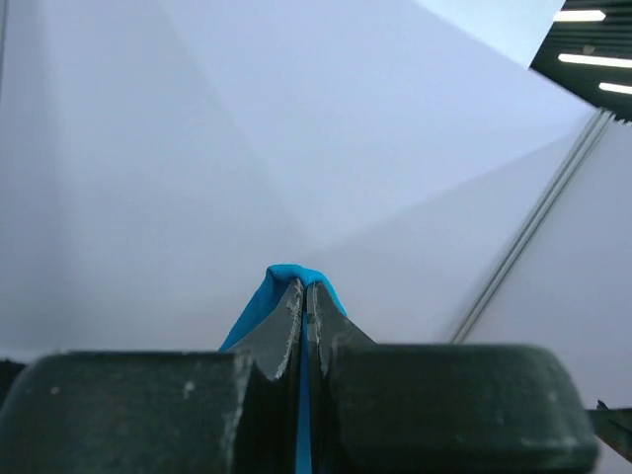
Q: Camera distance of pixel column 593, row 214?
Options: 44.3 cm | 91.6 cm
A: 91.6 cm
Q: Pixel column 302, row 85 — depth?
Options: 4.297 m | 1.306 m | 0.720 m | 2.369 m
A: 0.720 m
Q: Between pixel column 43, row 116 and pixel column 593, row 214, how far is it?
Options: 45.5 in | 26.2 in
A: 45.5 in
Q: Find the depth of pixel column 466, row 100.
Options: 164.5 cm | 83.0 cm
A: 83.0 cm
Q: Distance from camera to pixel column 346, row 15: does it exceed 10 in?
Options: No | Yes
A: Yes
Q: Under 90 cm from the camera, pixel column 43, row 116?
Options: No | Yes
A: Yes
